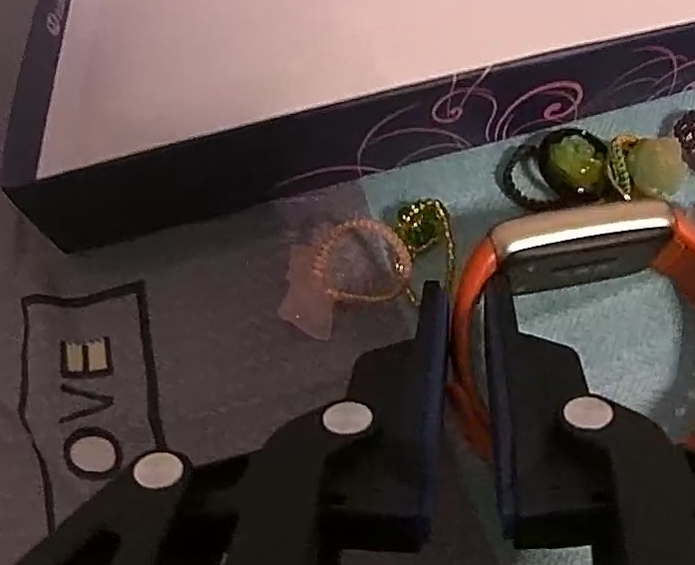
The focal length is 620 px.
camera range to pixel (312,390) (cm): 13.9
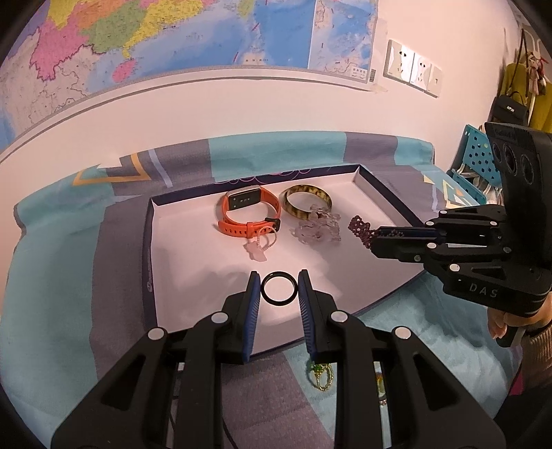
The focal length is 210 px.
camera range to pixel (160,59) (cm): 18.6
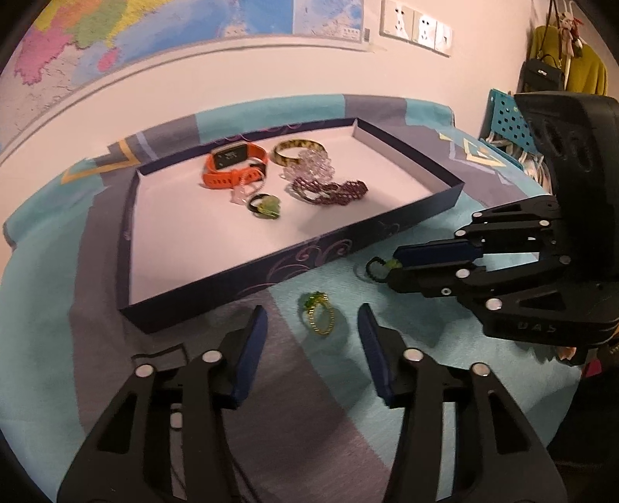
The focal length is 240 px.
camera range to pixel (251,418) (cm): 9.5
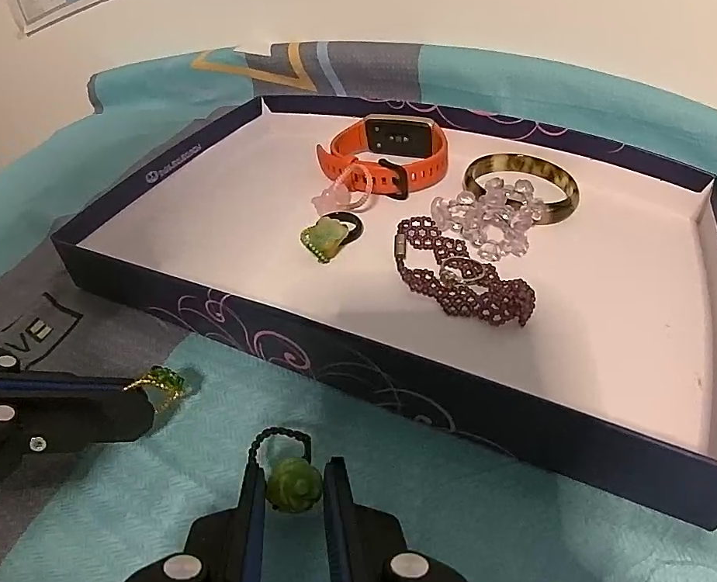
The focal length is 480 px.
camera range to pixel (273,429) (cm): 14.1
